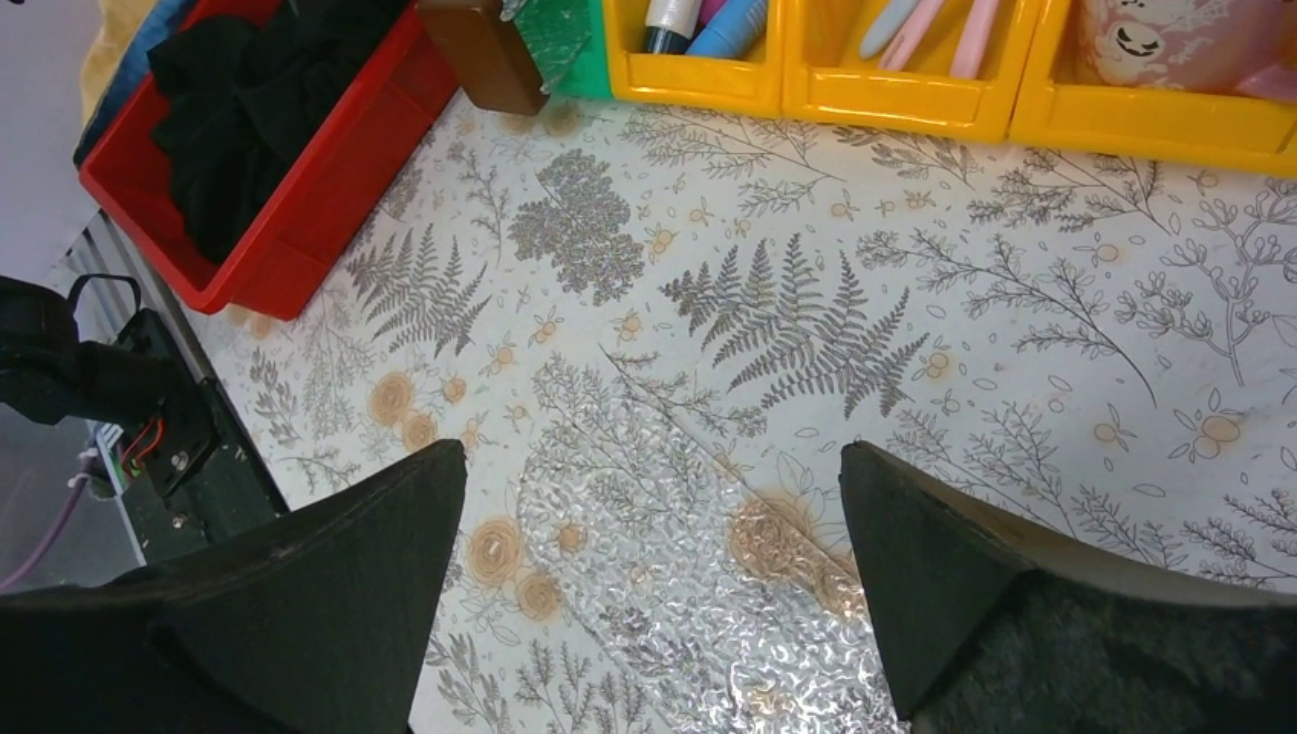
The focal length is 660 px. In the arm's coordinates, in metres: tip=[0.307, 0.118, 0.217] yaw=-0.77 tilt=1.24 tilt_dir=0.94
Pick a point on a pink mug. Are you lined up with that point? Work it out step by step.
Pink mug: pixel (1209, 46)
Going straight down, the gripper lands at: (820, 538)
Gap right in the image: about 0.184 m
Gap up in the image: about 0.178 m
Image right, in the arm's axes = (cos(yaw), sin(yaw)) = (cos(-0.77), sin(-0.77)) = (0.718, -0.696)
Image up, in the arm's axes = (-sin(yaw), cos(yaw)) = (0.696, 0.718)
Move = gap right * image right + gap up * image up = 0.184 * (0.718, -0.696) + 0.178 * (0.696, 0.718) = (0.256, 0.000) m
Target = tip + move = (0.307, 0.118) + (0.256, 0.000) = (0.563, 0.118) m
Length of the move = sqrt(0.256^2 + 0.000^2) = 0.256 m
Lined up (within 0.02 m)? 0.256 >= 0.02, so no
